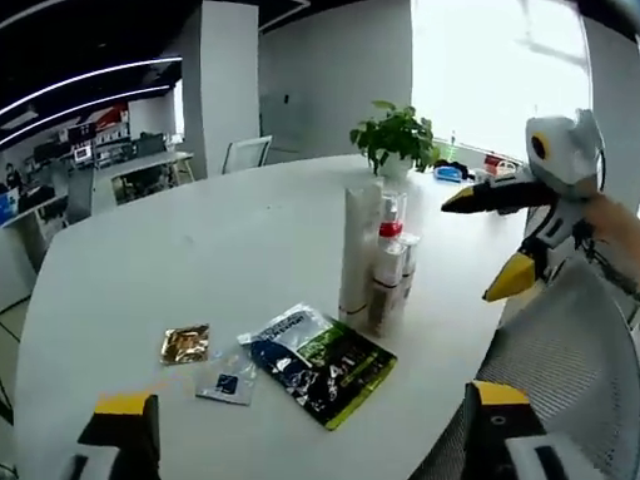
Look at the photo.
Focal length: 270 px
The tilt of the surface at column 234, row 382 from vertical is 87°.
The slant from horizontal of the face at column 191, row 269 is 0°.
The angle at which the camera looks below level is 26°.
